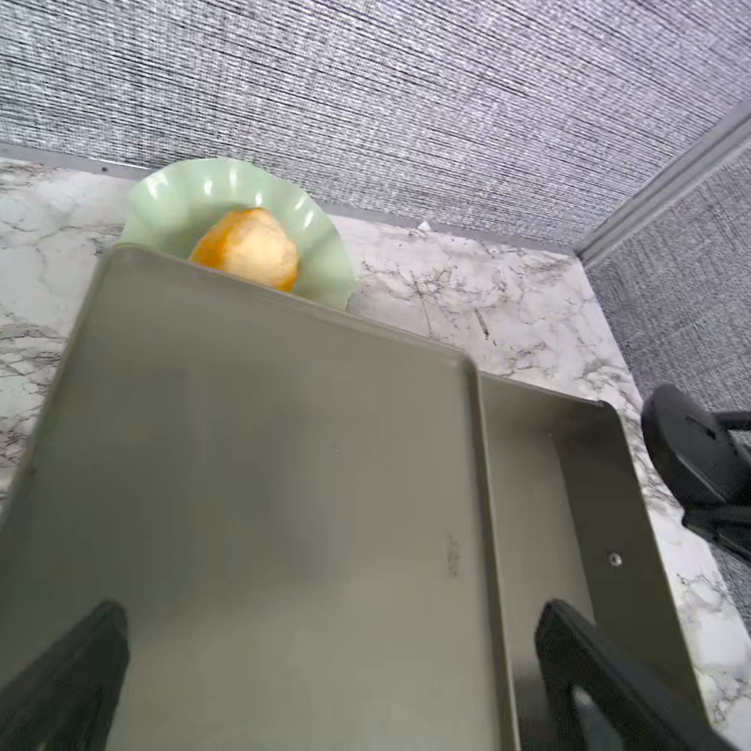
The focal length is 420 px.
[request] How far off is the green plate seen at (x=184, y=196) from the hand's fingertips? Roughly is fine.
[reply] From the end effector fingertips to the green plate seen at (x=184, y=196) it is 41 cm.
